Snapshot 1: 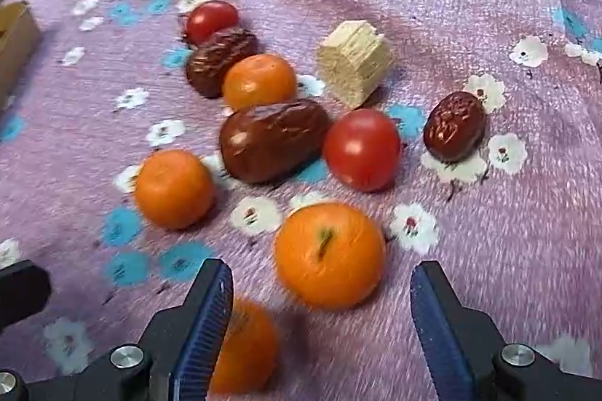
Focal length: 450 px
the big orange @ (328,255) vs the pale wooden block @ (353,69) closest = big orange
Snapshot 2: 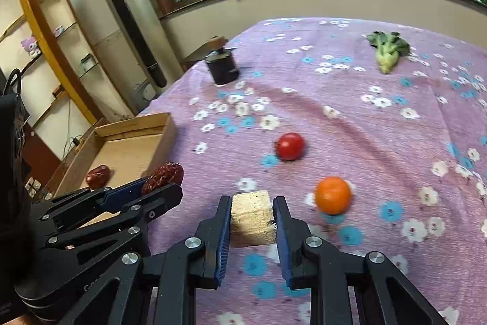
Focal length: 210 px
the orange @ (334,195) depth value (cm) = 17
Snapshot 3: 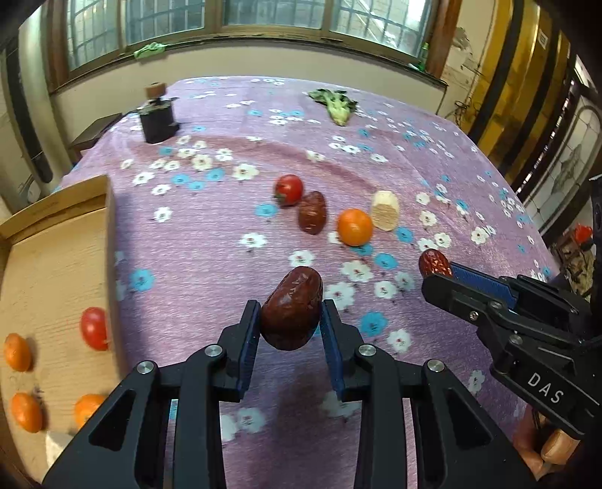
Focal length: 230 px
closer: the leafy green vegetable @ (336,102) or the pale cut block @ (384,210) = pale cut block
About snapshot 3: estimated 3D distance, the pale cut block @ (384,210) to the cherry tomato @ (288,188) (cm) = 9
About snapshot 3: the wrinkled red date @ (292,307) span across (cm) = 3
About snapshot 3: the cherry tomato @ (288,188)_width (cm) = 3
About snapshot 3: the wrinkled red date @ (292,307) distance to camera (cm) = 11
